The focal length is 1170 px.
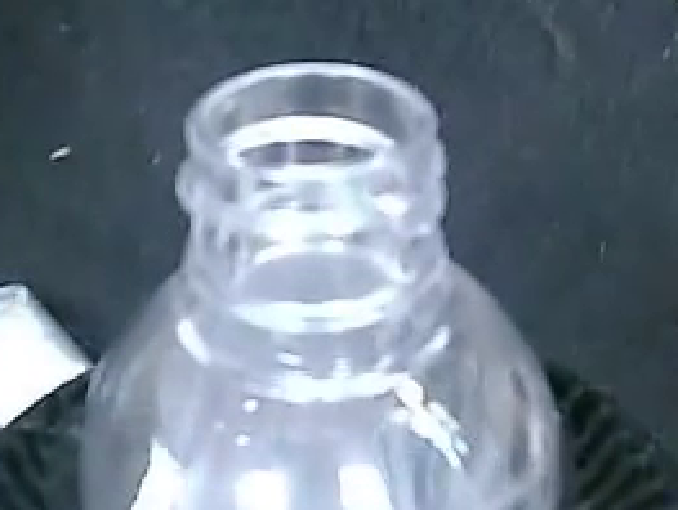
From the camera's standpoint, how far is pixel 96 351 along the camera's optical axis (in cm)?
20.2

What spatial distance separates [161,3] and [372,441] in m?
0.092

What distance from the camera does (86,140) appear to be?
0.604 ft

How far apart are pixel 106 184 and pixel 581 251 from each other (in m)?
0.078

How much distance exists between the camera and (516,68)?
0.581 ft

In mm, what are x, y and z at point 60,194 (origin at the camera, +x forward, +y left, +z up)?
(189, 45, 10)

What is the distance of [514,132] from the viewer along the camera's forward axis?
182 mm

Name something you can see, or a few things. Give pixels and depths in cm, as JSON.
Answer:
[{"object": "uncapped bottle", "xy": [320, 495], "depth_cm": 10.5}]

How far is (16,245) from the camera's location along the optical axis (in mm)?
193

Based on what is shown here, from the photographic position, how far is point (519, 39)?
6.90 inches

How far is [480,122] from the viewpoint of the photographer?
18.1 cm

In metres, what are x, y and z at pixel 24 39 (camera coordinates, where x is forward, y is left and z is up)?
(0.177, 0.048, 0.033)

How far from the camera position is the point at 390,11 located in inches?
6.83

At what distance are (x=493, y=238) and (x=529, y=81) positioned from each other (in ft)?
0.089

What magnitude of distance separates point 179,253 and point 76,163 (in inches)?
0.88
